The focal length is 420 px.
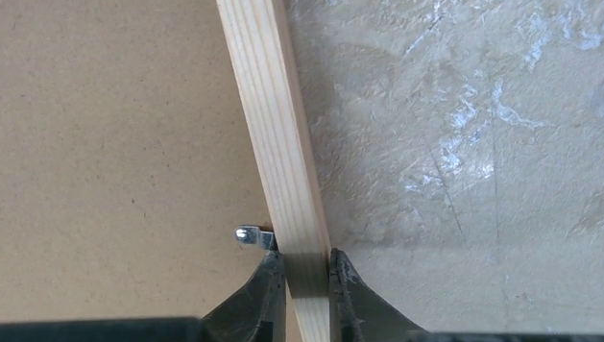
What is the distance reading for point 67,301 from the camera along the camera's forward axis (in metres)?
0.182

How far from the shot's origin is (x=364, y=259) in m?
0.159

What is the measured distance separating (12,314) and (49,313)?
0.018 meters

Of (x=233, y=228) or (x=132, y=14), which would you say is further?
(x=233, y=228)

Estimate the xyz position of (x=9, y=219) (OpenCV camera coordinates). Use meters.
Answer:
(-0.118, 0.020, 0.169)

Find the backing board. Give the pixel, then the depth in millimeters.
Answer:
(63, 125), 151 millimeters

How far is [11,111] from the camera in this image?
151 mm

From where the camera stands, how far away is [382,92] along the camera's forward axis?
135 millimetres

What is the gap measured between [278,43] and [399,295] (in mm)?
107

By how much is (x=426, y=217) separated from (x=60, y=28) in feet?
0.456

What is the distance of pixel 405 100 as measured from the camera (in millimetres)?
135

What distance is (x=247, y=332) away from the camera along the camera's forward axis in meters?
0.075

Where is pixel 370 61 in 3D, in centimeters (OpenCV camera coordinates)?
(2.2, -3.4, 13.2)

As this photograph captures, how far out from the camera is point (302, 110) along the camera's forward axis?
13.3 centimetres

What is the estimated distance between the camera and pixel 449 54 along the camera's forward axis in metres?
0.128

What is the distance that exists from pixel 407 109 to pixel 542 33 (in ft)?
0.147

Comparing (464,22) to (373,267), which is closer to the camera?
(464,22)
